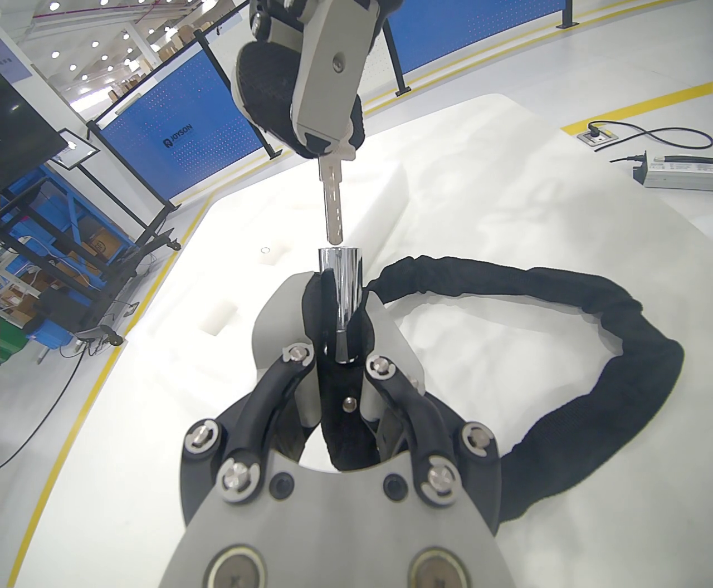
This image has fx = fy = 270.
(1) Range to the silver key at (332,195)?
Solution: It's roughly 11.2 centimetres from the lens.
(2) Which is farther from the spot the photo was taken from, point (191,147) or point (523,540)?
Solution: The farther one is point (191,147).
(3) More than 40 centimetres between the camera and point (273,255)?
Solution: no
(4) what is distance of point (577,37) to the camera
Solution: Maybe 173.4 centimetres.
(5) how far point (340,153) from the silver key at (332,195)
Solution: Close to 1.8 centimetres.
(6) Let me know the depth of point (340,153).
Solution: Its depth is about 11.2 centimetres.
